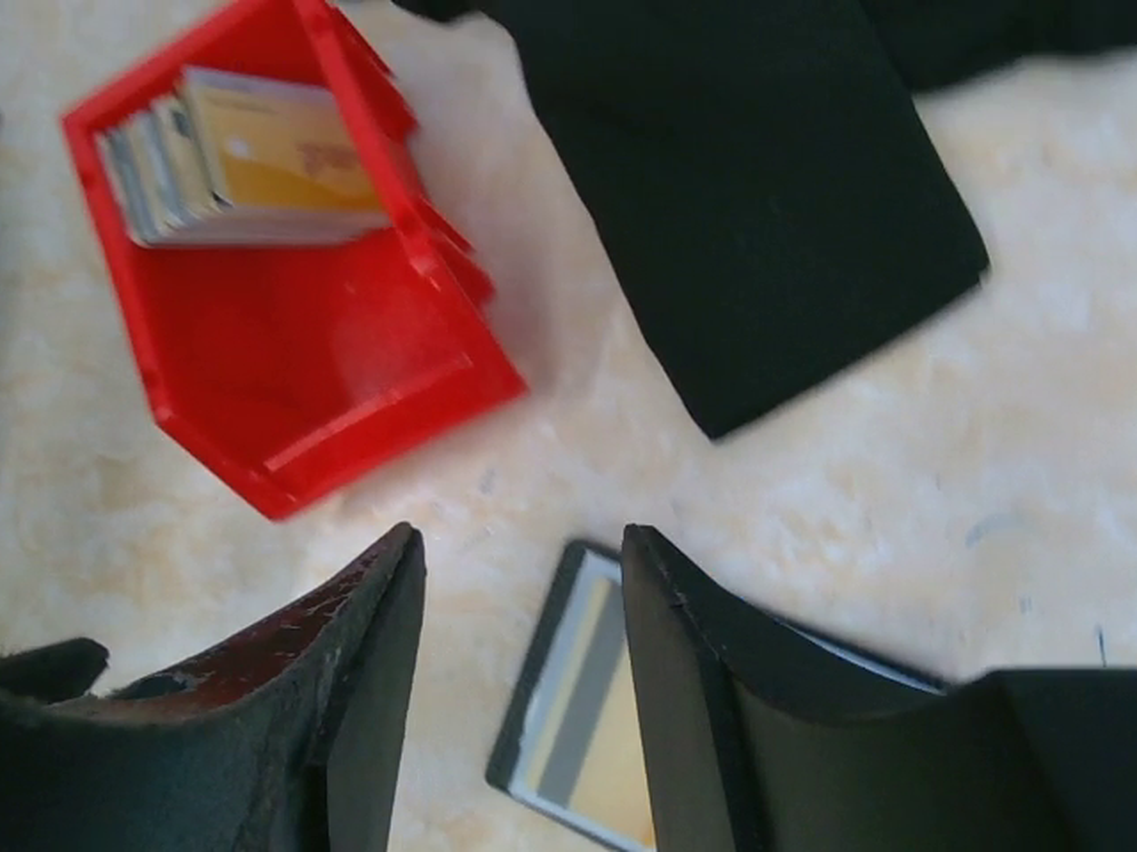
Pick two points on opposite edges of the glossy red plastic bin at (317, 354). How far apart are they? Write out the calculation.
True size: about 12.2 cm
Edges: (124, 321), (420, 186)
Apparent size = sqrt((420 - 124)^2 + (321 - 186)^2) = 325 px
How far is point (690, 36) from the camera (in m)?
0.276
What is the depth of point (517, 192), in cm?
33.2
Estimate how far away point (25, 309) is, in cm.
40.3
